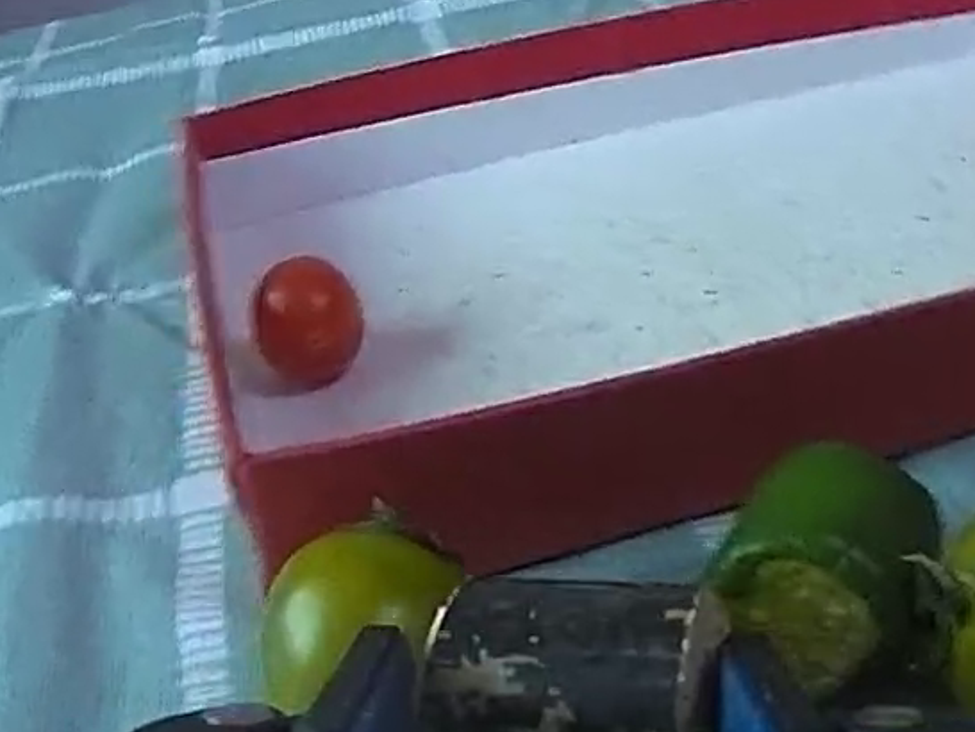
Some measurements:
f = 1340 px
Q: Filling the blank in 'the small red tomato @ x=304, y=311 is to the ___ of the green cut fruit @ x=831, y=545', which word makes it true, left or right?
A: left
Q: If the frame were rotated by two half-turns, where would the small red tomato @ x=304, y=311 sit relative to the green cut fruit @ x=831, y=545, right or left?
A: left
